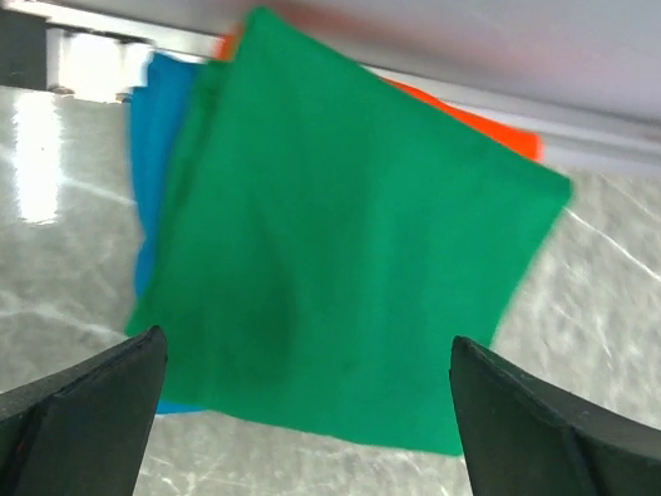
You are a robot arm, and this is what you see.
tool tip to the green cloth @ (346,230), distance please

14.6 centimetres away.

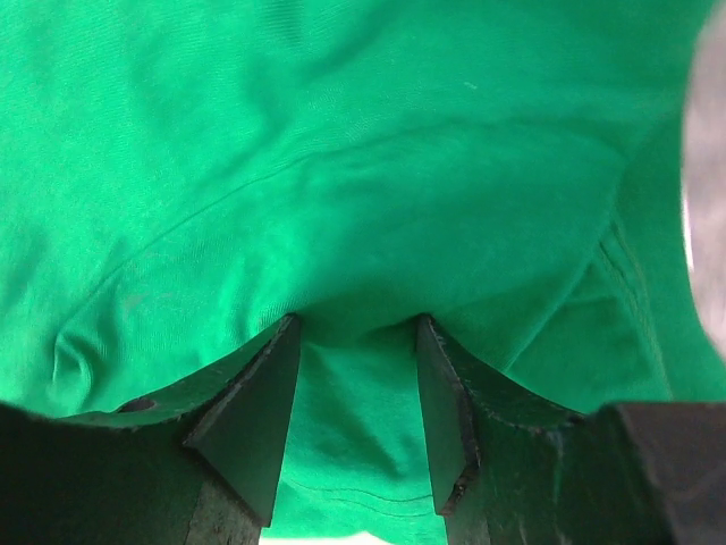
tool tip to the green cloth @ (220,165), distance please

6.6 centimetres away.

